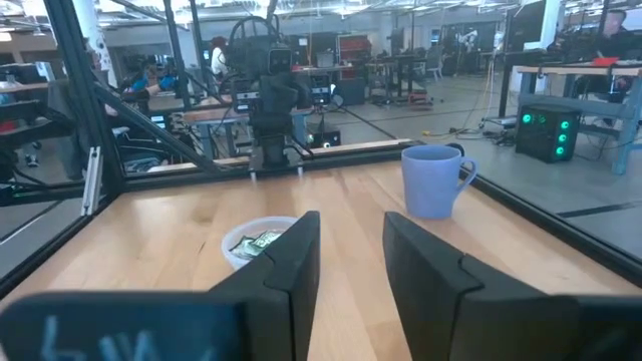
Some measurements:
Question: What's the depth to the spot at pixel (405, 298)? Answer in a sentence.
Answer: The spot at pixel (405, 298) sits 0.085 metres from the camera.

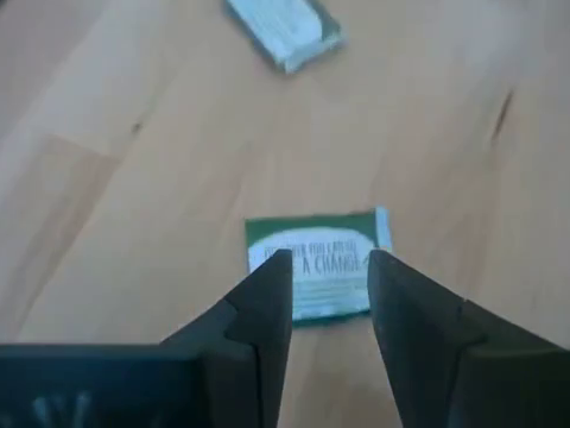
Question: What's the depth to the spot at pixel (169, 79)? Answer in a sentence.
Answer: The spot at pixel (169, 79) sits 0.163 metres from the camera.

